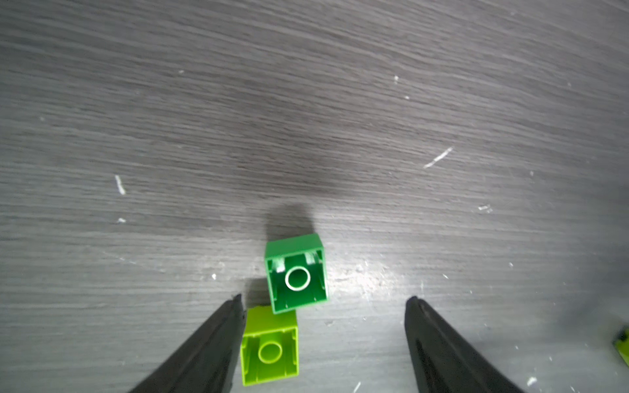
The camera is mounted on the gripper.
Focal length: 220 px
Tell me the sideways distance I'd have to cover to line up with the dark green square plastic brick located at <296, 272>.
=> Left 14 millimetres
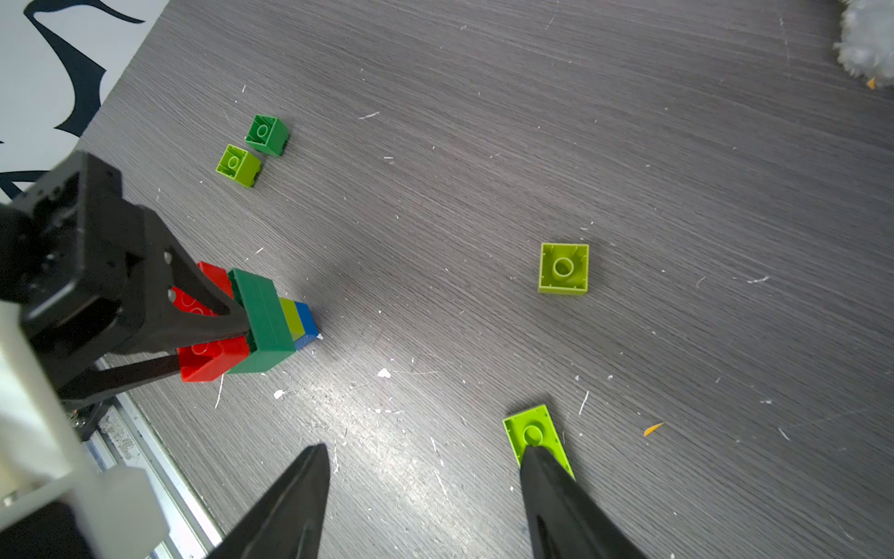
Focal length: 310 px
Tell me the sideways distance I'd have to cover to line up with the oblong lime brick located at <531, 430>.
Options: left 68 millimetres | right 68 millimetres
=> right 68 millimetres
